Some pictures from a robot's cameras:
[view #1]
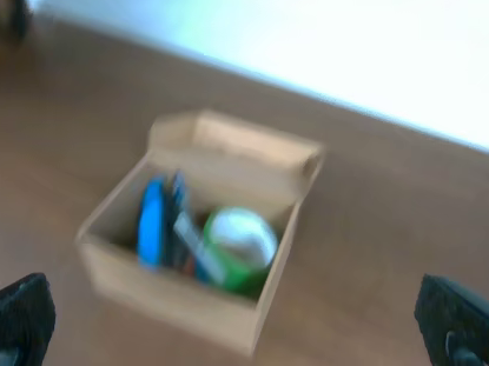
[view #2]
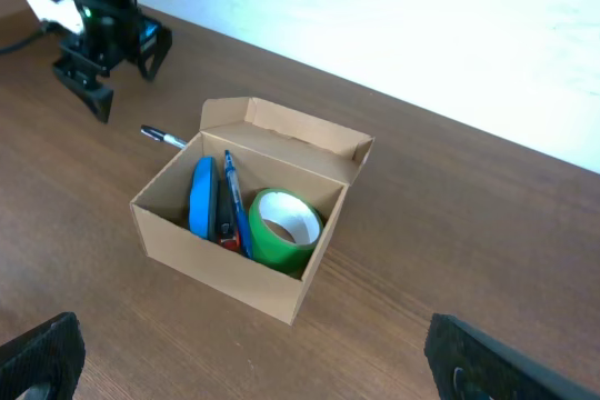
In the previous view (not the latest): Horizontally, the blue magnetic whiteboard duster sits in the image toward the left.
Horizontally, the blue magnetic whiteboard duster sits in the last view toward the left.
